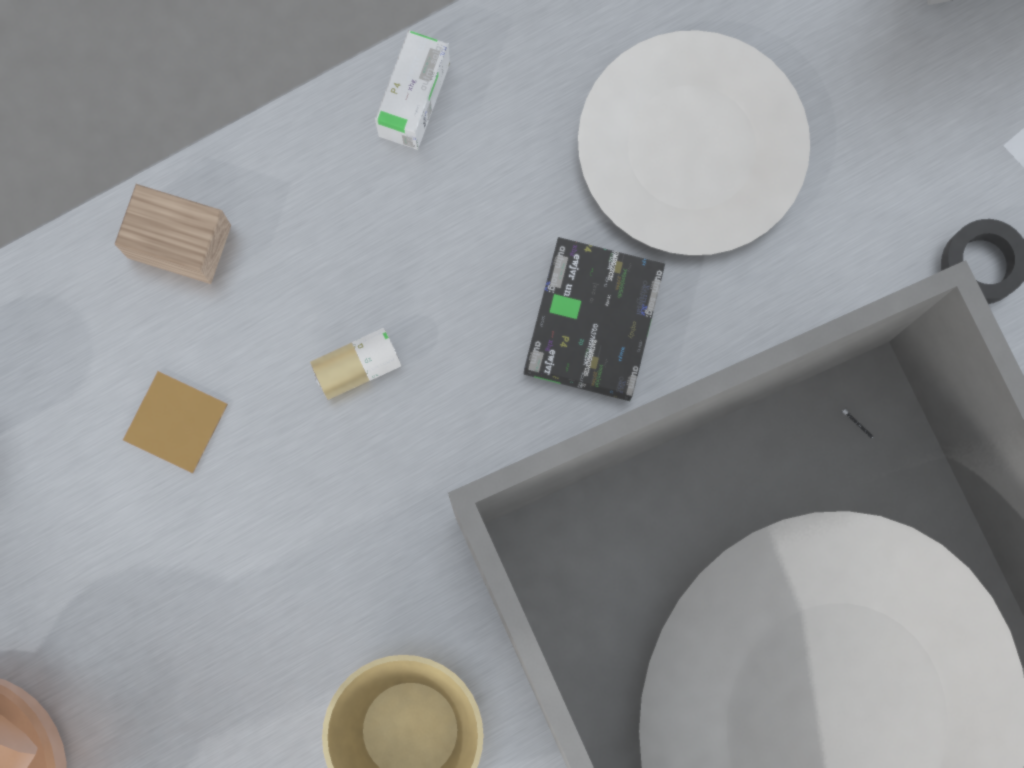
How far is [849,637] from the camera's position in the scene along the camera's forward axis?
1003 mm

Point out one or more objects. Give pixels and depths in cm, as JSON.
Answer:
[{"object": "box", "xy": [413, 90], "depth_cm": 109.5}]

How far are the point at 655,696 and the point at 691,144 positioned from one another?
34.4 centimetres

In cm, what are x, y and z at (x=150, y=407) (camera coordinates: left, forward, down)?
(22.2, 109.9, 1.4)

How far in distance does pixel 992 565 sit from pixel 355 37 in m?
1.251

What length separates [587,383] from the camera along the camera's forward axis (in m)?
1.082

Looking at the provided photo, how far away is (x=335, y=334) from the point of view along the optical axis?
3.644 ft

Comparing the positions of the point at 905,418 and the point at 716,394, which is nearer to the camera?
the point at 716,394

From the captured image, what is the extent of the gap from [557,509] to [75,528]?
29.4 centimetres

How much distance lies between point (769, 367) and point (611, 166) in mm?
232

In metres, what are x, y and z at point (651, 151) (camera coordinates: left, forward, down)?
(-0.088, 1.126, -0.146)

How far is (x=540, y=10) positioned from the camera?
114.4 cm

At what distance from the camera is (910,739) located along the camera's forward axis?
966 mm

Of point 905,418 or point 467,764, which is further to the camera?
point 905,418

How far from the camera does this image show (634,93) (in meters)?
1.126

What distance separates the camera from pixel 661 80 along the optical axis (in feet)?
3.705

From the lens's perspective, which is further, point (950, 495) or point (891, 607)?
point (950, 495)

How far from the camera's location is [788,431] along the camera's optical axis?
110.0 cm
